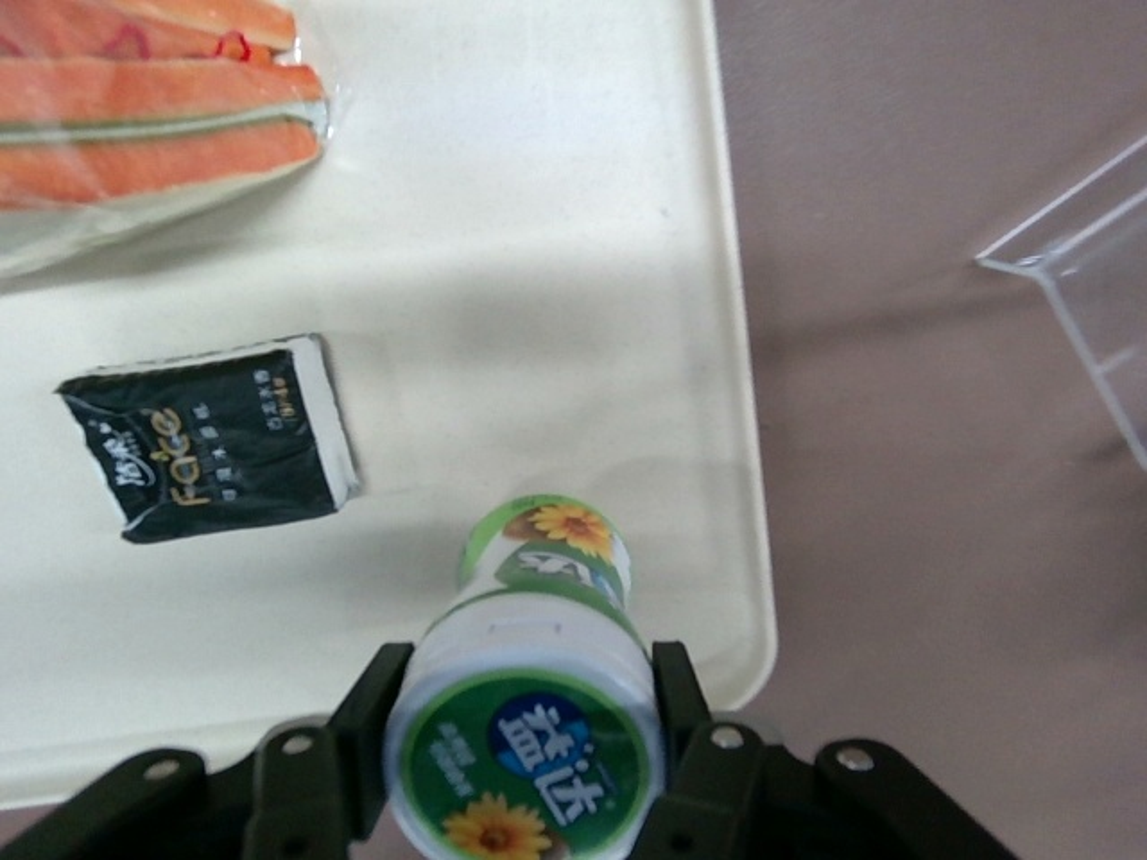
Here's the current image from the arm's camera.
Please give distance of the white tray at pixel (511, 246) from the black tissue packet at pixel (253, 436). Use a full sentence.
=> Measured in 3D, the distance from the white tray at pixel (511, 246) to the black tissue packet at pixel (253, 436) is 95 millimeters.
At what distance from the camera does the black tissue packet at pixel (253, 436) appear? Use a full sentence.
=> The black tissue packet at pixel (253, 436) appears at a camera distance of 202 millimeters.
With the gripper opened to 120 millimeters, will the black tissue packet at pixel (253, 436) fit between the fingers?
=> yes
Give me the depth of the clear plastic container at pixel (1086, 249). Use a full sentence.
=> The distance between the lens and the clear plastic container at pixel (1086, 249) is 209 millimeters.
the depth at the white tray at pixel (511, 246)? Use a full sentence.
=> The depth of the white tray at pixel (511, 246) is 211 millimeters.
